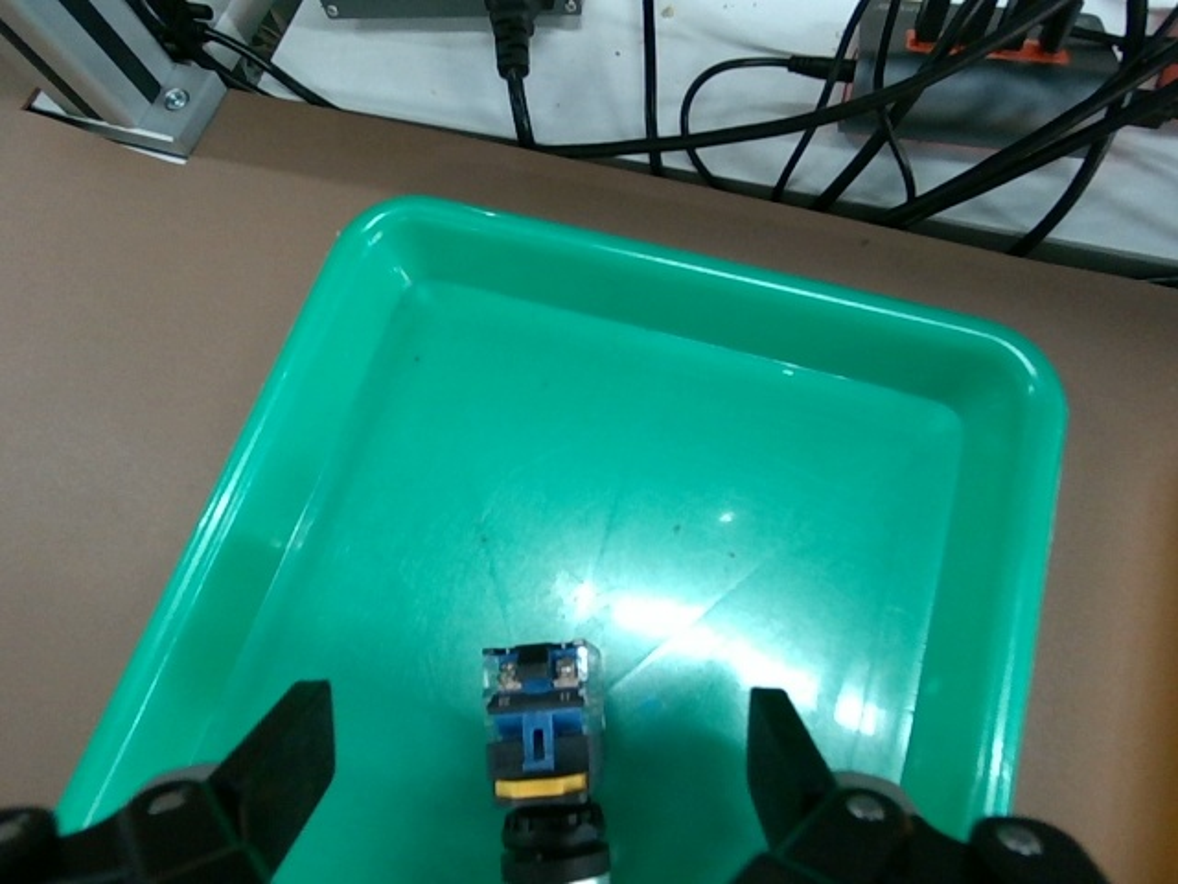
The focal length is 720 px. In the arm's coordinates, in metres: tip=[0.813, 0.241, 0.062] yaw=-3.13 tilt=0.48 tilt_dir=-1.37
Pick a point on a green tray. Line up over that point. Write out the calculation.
Green tray: pixel (529, 431)
Spot straight below the gripper: (559, 705)
Gap right in the image ≈ -0.017 m
Gap up in the image ≈ 0.092 m
Image right, in the arm's axes = (cos(yaw), sin(yaw)) = (cos(-3.13), sin(-3.13)) = (-1.000, -0.012)
Image up, in the arm's axes = (-sin(yaw), cos(yaw)) = (0.012, -1.000)
Move = gap right × image right + gap up × image up = -0.017 × (-1.000, -0.012) + 0.092 × (0.012, -1.000) = (0.018, -0.092) m
New position = tip + move = (0.813, 0.241) + (0.018, -0.092) = (0.831, 0.149) m
Length of the move = √(0.018² + (-0.092)²) = 0.094 m
Lined up before the move (within 0.02 m)? 0.094 ≥ 0.02, so no
